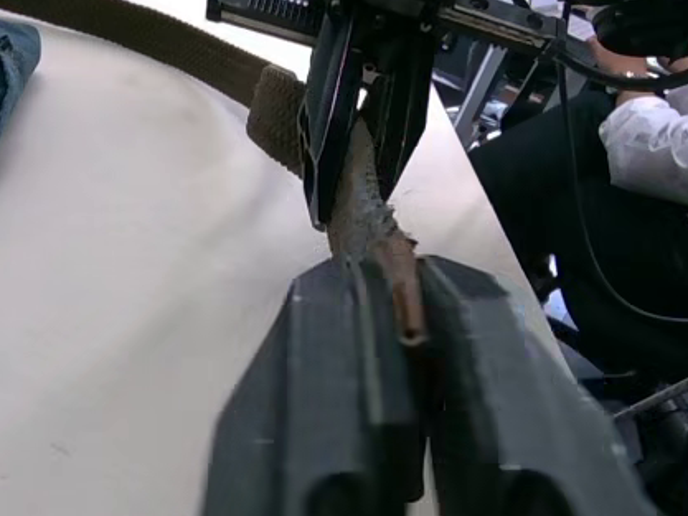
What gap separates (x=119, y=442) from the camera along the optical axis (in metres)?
0.20

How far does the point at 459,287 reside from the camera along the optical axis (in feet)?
0.26

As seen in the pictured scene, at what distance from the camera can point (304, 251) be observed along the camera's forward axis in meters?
0.31

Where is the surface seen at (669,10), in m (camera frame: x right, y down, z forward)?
(0.160, -0.121, 0.319)

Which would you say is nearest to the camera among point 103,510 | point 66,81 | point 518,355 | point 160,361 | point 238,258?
point 518,355

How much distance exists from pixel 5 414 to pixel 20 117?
19.5 cm

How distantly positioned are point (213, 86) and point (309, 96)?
0.23 metres

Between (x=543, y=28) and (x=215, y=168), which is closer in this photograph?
(x=543, y=28)

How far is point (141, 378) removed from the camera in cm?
21.9

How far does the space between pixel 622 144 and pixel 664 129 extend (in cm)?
7.1

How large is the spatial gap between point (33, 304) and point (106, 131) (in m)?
0.14

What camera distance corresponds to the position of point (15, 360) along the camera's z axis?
0.687 ft

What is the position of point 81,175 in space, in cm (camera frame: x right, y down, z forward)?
(-12.5, -3.9, 30.7)

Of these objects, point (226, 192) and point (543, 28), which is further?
point (226, 192)

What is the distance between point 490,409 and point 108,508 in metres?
0.15

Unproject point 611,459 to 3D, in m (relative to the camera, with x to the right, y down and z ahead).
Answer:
(0.026, 0.019, 0.062)

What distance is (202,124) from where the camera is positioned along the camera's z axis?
15.24 inches

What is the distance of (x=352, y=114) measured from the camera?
7.85 inches

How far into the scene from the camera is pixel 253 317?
26.2cm

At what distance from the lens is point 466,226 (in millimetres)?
392

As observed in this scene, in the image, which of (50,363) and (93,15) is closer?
(50,363)

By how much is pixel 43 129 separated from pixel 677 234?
3.225 feet

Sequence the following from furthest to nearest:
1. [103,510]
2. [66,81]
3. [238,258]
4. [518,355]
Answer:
[66,81], [238,258], [103,510], [518,355]
